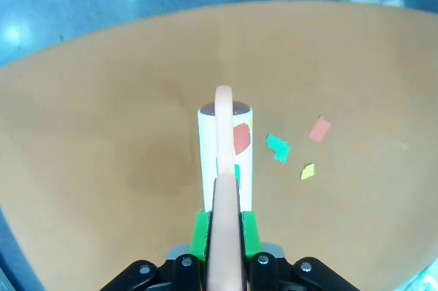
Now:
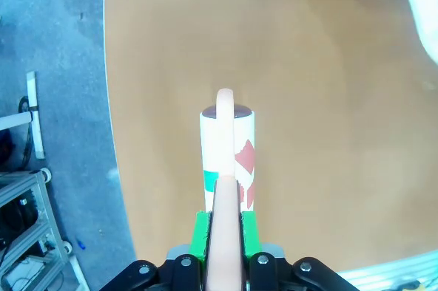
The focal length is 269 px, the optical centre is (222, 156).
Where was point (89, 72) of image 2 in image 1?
hidden
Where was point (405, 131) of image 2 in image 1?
[375, 204]
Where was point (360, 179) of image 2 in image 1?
[328, 265]
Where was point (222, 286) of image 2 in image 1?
moved
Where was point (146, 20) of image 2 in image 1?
[28, 151]
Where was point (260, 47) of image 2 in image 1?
[191, 165]
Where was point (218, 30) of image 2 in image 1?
[127, 153]
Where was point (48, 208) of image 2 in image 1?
[3, 278]
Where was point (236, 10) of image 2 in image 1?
[147, 117]
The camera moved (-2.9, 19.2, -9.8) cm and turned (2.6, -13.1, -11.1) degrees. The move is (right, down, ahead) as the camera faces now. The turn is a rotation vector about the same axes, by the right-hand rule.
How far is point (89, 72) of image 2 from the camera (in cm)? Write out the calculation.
Match in image 1: hidden, so can't triangulate
Depth ≈ 122.3 cm
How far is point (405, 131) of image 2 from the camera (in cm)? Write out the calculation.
Match in image 1: (375, 204)
Lens distortion: too large to triangulate
Depth ≈ 40.9 cm
